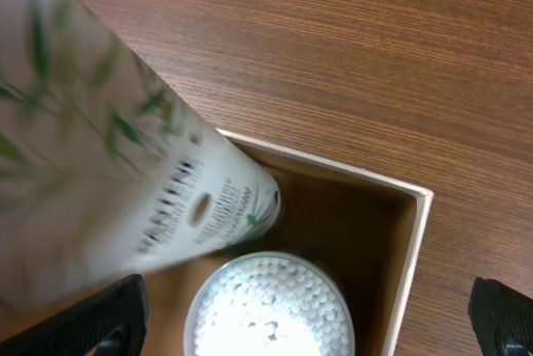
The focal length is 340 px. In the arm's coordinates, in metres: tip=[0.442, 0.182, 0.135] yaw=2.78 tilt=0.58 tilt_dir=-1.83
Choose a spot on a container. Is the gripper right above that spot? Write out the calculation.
Container: pixel (269, 309)
Going straight down, the gripper lands at: (332, 248)
Offset right in the image ≈ -0.027 m
Offset up in the image ≈ -0.022 m
Image right, in the arm's axes = (cos(yaw), sin(yaw)) = (cos(2.78), sin(2.78)) = (-0.935, 0.354)
Image up, in the arm's axes = (-sin(yaw), cos(yaw)) = (-0.354, -0.935)
Move = offset right × image right + offset up × image up = -0.027 × (-0.935, 0.354) + (-0.022) × (-0.354, -0.935) = (0.033, 0.011) m
Target = tip + move = (0.442, 0.182) + (0.033, 0.011) = (0.475, 0.193) m
Distance to move = √(0.033² + 0.011²) = 0.035 m
Lined up (within 0.02 m)? 0.035 ≥ 0.02, so no
